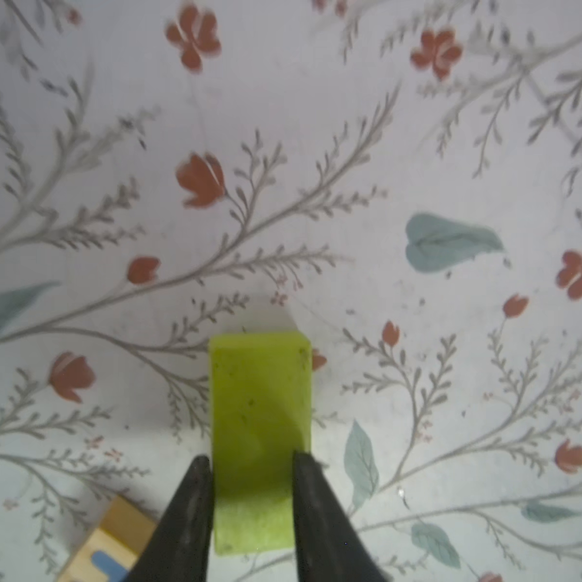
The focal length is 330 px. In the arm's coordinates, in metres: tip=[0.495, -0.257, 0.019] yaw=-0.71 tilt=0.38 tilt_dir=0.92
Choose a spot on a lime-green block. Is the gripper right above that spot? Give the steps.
Lime-green block: pixel (260, 393)
Where the gripper would land: (253, 474)
Offset right in the picture ≈ 0.002 m
Offset up in the picture ≈ 0.023 m
Picture right, in the arm's axes = (cos(yaw), sin(yaw)) = (cos(-0.71), sin(-0.71)) = (0.758, -0.652)
Picture up, in the arm's axes = (-sin(yaw), cos(yaw)) = (0.652, 0.758)
Move = offset right × picture right + offset up × picture up = 0.002 × (0.758, -0.652) + 0.023 × (0.652, 0.758) = (0.017, 0.016) m
Target = tip + move = (0.495, -0.257) + (0.017, 0.016) = (0.512, -0.241) m
Distance to move = √(0.017² + 0.016²) = 0.023 m
Lined up (within 0.02 m)? 0.023 ≥ 0.02, so no
